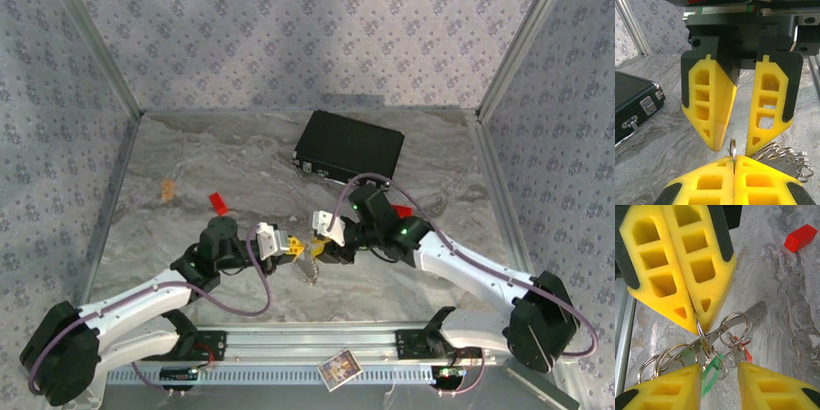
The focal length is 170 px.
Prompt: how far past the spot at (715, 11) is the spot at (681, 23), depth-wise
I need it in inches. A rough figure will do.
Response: 24

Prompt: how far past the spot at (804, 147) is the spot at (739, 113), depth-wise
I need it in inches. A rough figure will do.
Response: 4

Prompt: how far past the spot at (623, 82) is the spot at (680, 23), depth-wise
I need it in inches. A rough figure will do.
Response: 11

